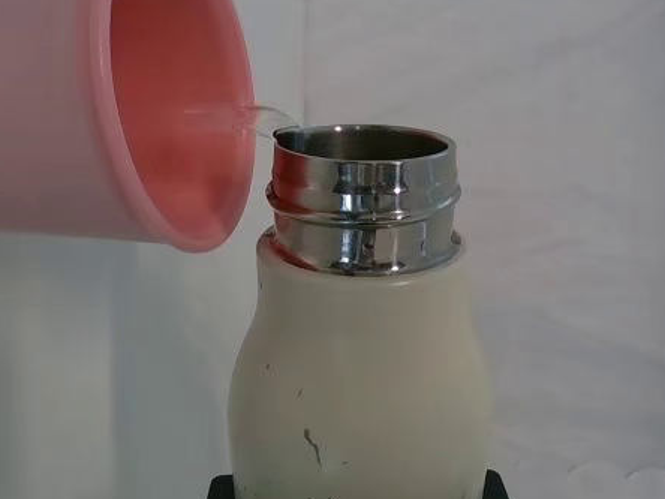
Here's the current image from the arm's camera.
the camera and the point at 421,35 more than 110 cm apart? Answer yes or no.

No

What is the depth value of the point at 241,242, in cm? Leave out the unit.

36.9

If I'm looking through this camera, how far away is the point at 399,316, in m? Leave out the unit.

0.115

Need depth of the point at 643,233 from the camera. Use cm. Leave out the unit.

42.6

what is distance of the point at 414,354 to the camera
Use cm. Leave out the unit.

11.7

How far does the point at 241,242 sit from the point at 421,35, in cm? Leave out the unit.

23.7

